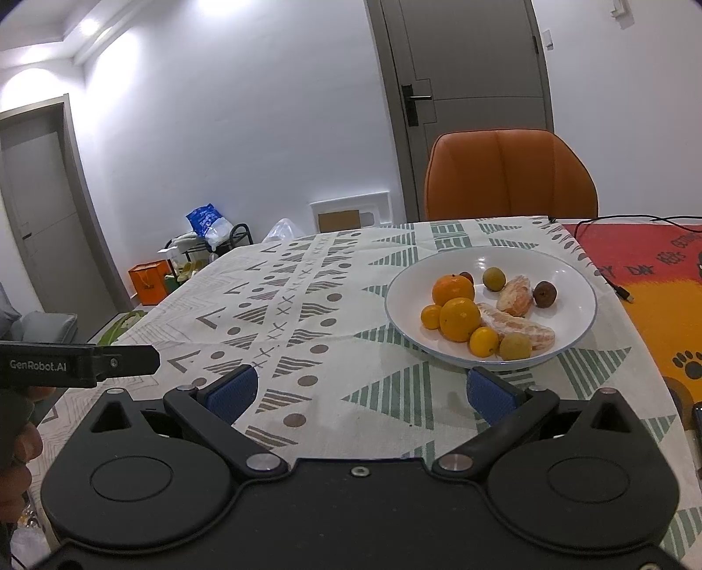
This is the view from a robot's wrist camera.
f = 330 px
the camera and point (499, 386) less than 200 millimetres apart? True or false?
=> true
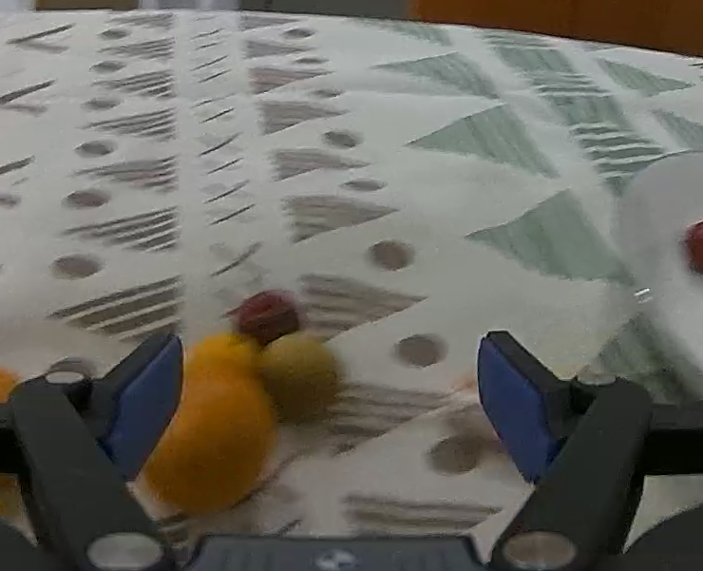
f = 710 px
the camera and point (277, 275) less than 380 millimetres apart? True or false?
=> true
